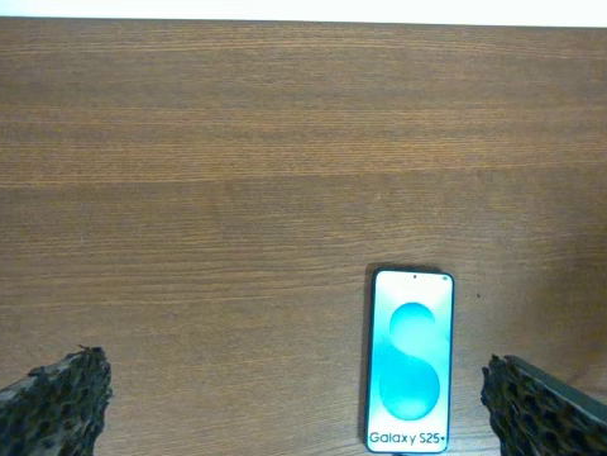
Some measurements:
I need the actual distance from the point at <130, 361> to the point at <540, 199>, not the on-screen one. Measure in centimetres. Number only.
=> 41.2
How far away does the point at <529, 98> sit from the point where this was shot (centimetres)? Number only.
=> 41.8
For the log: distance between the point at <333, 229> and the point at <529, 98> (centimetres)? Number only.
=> 24.9
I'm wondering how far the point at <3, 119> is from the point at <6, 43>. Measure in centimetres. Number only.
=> 6.7
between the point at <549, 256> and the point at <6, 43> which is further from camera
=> point at <549, 256>
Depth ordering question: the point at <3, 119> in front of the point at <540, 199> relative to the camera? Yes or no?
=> yes
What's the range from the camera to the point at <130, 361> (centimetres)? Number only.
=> 34.0
